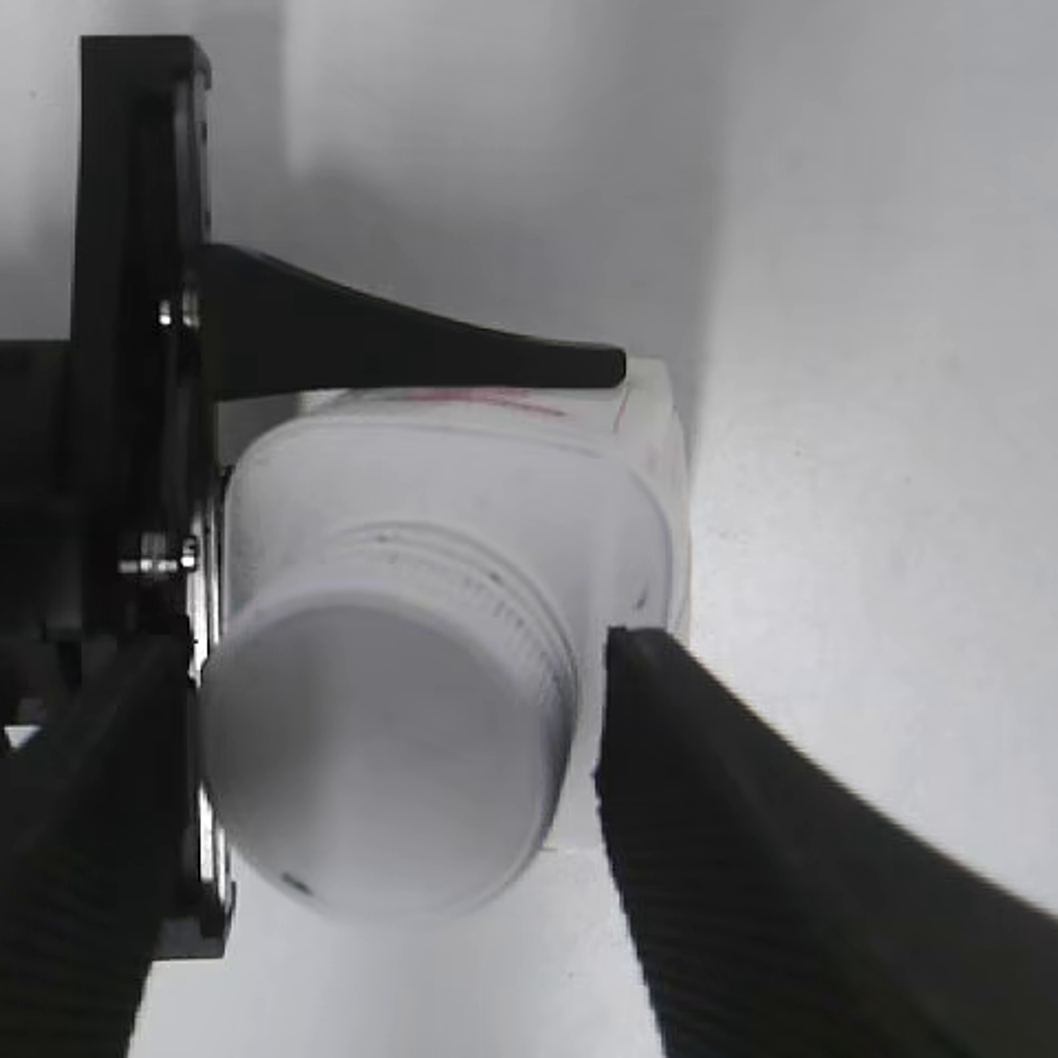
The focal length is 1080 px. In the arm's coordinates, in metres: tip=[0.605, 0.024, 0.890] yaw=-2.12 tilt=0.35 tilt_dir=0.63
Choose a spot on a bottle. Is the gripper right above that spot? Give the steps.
Bottle: pixel (435, 549)
Spot straight below the gripper: (393, 715)
Gap right in the picture ~ 0.004 m
Gap up in the picture ~ 0.018 m
Picture right, in the arm's axes = (cos(yaw), sin(yaw)) = (cos(-2.12), sin(-2.12)) = (-0.522, -0.853)
Picture up, in the arm's axes = (-sin(yaw), cos(yaw)) = (0.853, -0.522)
Move = gap right * picture right + gap up * picture up = 0.004 * (-0.522, -0.853) + 0.018 * (0.853, -0.522) = (0.013, -0.013) m
Target = tip + move = (0.605, 0.024) + (0.013, -0.013) = (0.618, 0.011) m
Distance to move = sqrt(0.013**2 + (-0.013)**2) = 0.018 m
Lined up (within 0.02 m)? 0.018 < 0.02, so yes
